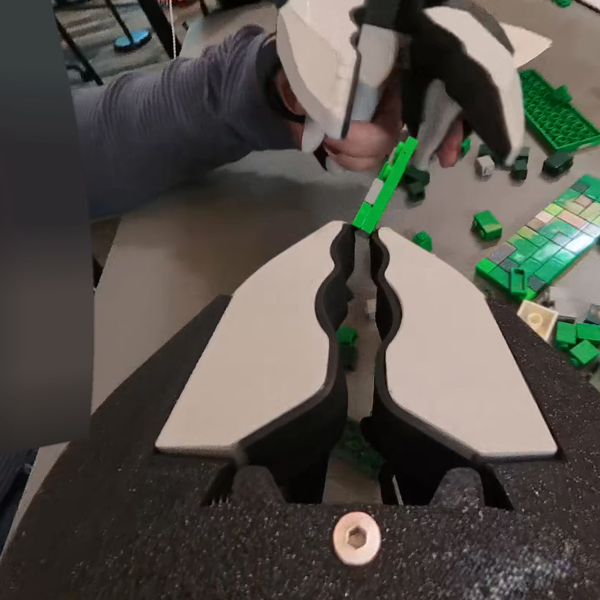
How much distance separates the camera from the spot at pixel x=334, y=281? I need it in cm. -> 10.0
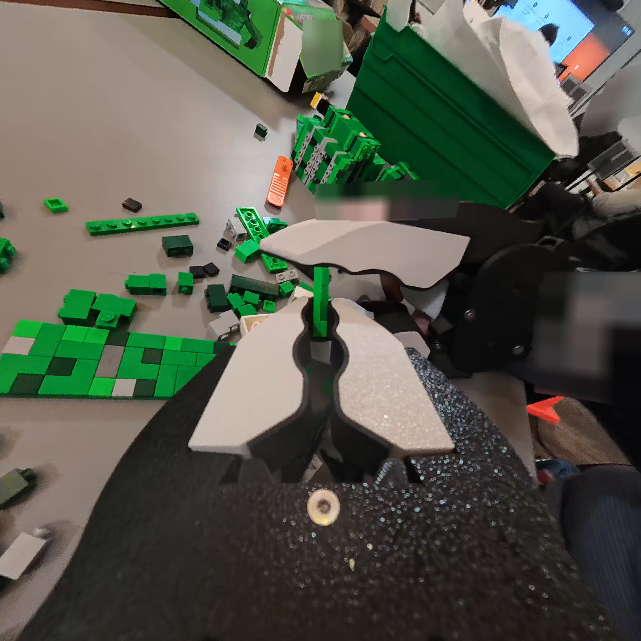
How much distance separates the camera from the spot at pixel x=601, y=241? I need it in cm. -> 173.5
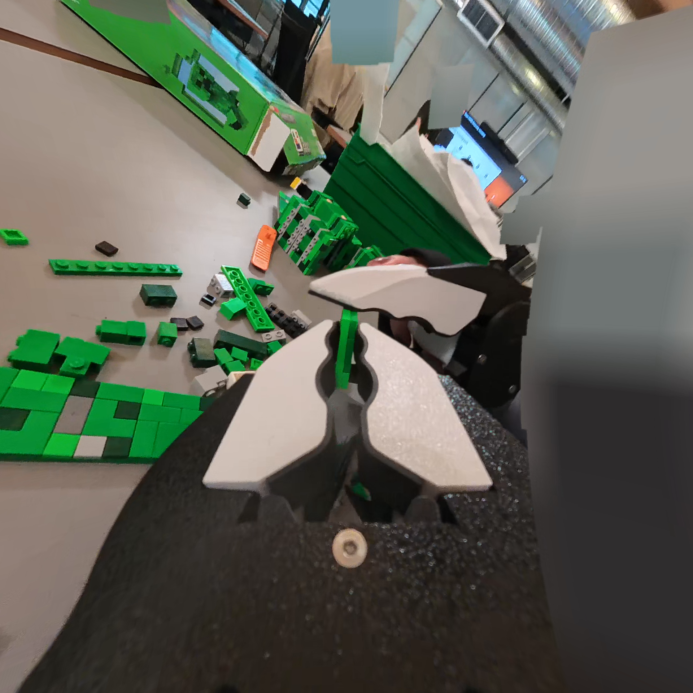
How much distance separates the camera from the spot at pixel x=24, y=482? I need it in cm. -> 9.7
